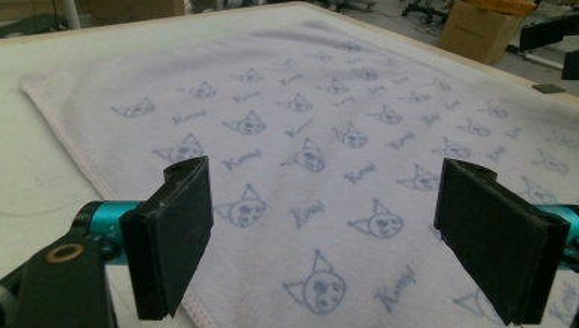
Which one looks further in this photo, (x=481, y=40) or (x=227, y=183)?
(x=481, y=40)

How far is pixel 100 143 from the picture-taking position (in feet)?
0.664

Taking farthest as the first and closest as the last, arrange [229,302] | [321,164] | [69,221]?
[321,164]
[69,221]
[229,302]

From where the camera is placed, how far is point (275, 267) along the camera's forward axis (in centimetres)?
15.0

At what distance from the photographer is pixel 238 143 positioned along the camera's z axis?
22.1 cm

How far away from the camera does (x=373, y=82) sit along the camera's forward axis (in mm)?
330

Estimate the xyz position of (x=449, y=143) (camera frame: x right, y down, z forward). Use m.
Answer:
(0.128, -0.017, 0.256)

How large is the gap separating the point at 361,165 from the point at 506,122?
0.180 m

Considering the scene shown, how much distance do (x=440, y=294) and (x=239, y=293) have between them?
0.093 metres

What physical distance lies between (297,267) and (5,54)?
0.311 meters

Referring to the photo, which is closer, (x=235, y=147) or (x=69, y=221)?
(x=69, y=221)

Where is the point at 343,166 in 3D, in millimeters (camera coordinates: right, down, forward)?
(36, 2, 215)

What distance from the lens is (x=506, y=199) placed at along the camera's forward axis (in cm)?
7.2

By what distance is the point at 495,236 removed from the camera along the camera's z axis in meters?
0.074

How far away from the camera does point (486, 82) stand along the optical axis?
1.221 feet

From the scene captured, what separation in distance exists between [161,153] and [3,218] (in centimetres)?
8.1

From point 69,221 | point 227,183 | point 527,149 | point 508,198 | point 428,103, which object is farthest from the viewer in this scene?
point 428,103

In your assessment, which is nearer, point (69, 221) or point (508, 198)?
point (508, 198)

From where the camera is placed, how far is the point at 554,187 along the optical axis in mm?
227

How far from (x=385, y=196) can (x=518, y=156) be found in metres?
0.139

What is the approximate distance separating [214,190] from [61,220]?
74mm

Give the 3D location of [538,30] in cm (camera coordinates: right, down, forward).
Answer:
(25.4, -13.7, 32.3)

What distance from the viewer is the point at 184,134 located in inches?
8.69
